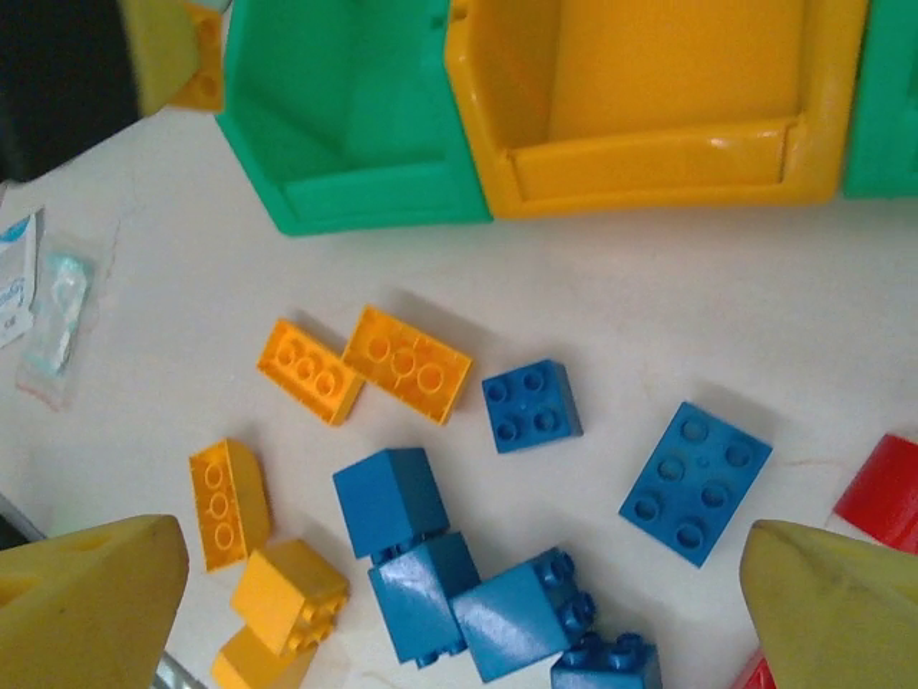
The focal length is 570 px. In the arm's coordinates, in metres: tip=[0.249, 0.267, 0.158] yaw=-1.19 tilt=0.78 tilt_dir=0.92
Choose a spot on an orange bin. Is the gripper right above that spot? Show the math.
Orange bin: at (600, 104)
Spot straight below the gripper: (621, 495)
Error right in the image ~ -0.004 m
Error up in the image ~ 0.164 m
Image right, in the arm's axes = (cos(yaw), sin(yaw)) = (cos(-1.19), sin(-1.19)) = (0.372, -0.928)
Image up, in the arm's axes = (-sin(yaw), cos(yaw)) = (0.928, 0.372)
Move = error right * image right + error up * image up = -0.004 * (0.372, -0.928) + 0.164 * (0.928, 0.372) = (0.151, 0.065) m
Goal = tip + move = (0.249, 0.267) + (0.151, 0.065) = (0.400, 0.332) m
Distance to move = sqrt(0.151**2 + 0.065**2) = 0.164 m
Lined up (within 0.02 m)? 0.164 >= 0.02, so no
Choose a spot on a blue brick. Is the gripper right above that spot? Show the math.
Blue brick: at (703, 467)
Spot straight below the gripper: (621, 495)
Error right in the image ~ 0.029 m
Error up in the image ~ 0.010 m
Image right, in the arm's axes = (cos(yaw), sin(yaw)) = (cos(-1.19), sin(-1.19)) = (0.372, -0.928)
Image up, in the arm's axes = (-sin(yaw), cos(yaw)) = (0.928, 0.372)
Move = error right * image right + error up * image up = 0.029 * (0.372, -0.928) + 0.010 * (0.928, 0.372) = (0.020, -0.023) m
Goal = tip + move = (0.249, 0.267) + (0.020, -0.023) = (0.269, 0.244) m
Distance to move = sqrt(0.020**2 + (-0.023)**2) = 0.030 m
Lined up (within 0.02 m)? 0.030 >= 0.02, so no
